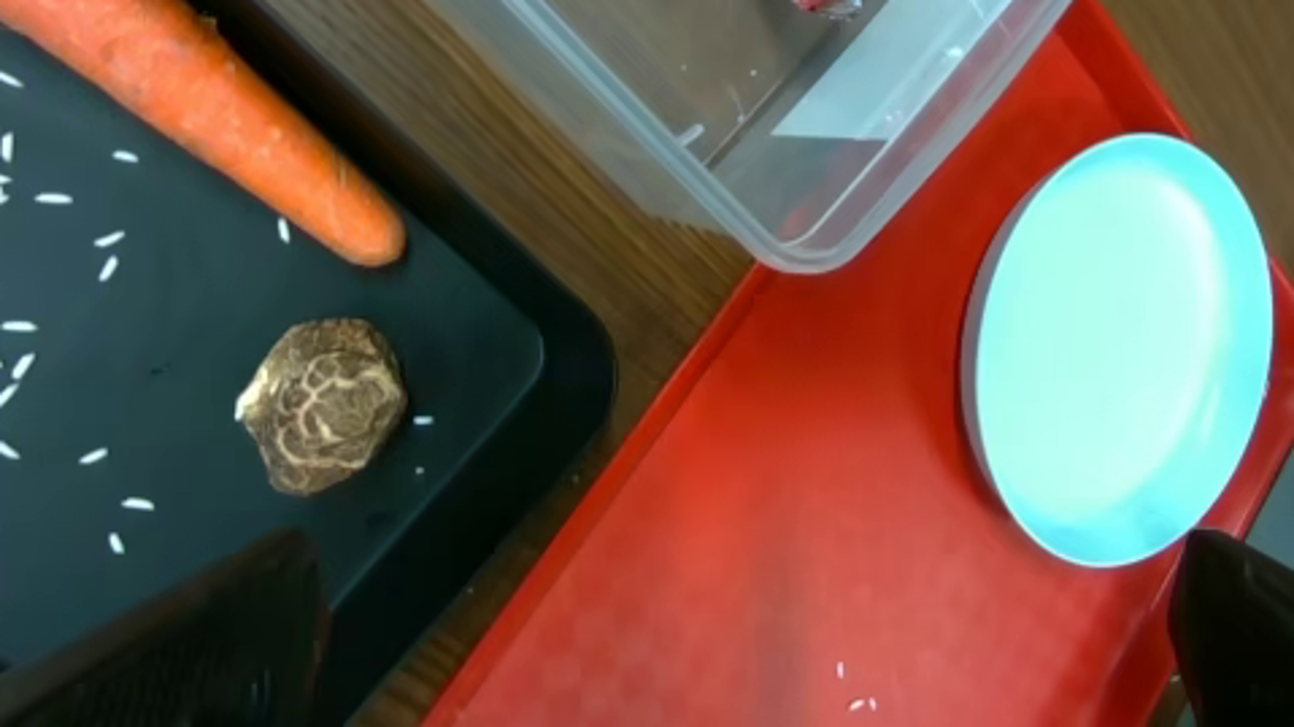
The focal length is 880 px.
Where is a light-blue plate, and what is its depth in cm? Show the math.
Location: (1117, 328)
Opposite edges: (1117, 139), (1117, 563)
Span in the image = 563 - 139 = 424 px
Actual span: about 18.4 cm
Distance from the camera = focal length * actual span / span in the image = 880 * 18.4 / 424 = 38.2 cm
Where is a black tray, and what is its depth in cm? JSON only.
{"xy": [149, 341], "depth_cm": 22.4}
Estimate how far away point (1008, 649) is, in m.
0.378
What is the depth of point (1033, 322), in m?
0.368
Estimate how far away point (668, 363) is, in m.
0.296
